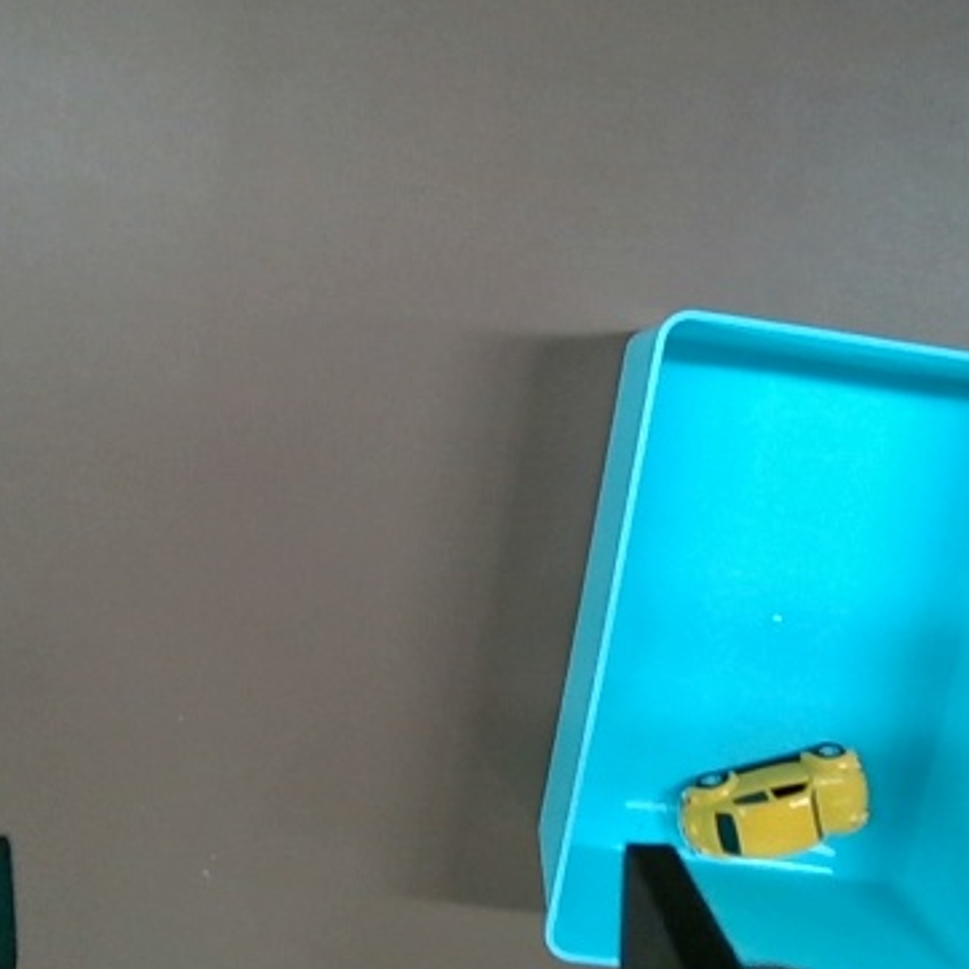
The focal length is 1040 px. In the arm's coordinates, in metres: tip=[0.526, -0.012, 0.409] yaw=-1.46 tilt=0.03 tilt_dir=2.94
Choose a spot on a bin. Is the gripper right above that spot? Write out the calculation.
Bin: pixel (595, 619)
Where the gripper would land: (375, 493)
Gap right in the image ≈ 0.108 m
Gap up in the image ≈ -0.053 m
Image right, in the arm's axes = (cos(yaw), sin(yaw)) = (cos(-1.46), sin(-1.46)) = (0.111, -0.994)
Image up, in the arm's axes = (-sin(yaw), cos(yaw)) = (0.994, 0.111)
Move = gap right × image right + gap up × image up = 0.108 × (0.111, -0.994) + (-0.053) × (0.994, 0.111) = (-0.041, -0.113) m
Target = tip + move = (0.526, -0.012) + (-0.041, -0.113) = (0.485, -0.125) m
Length of the move = √((-0.041)² + (-0.113)²) = 0.120 m
Lined up (within 0.02 m)? 0.120 ≥ 0.02, so no
